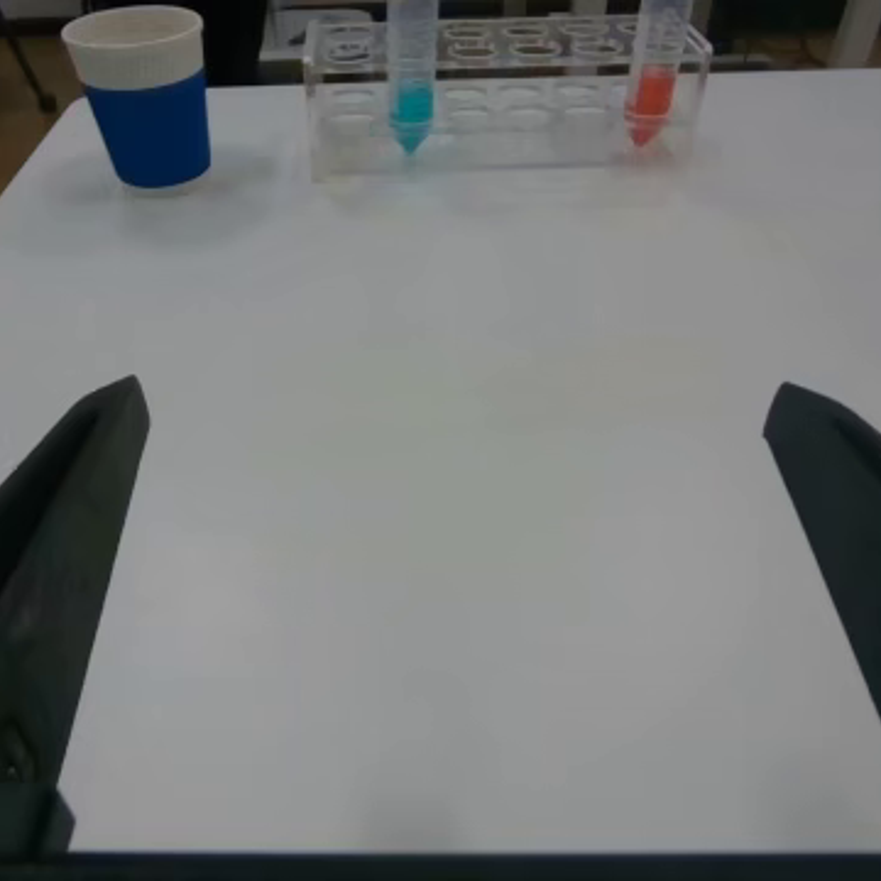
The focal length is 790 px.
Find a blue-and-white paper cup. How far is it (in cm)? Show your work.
Position in the image: (160, 130)
Endpoints: (91, 103), (203, 96)
Span in the image = sqrt((203 - 91)**2 + (103 - 96)**2) = 112 px
Actual span ~ 6.2 cm
Depth = focal length * actual span / span in the image = 790 * 6.2 / 112 = 43.7 cm
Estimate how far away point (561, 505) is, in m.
0.298
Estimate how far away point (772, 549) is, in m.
0.281
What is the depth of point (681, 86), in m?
0.515
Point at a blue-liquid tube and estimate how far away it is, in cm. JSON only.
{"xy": [412, 40], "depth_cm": 45.1}
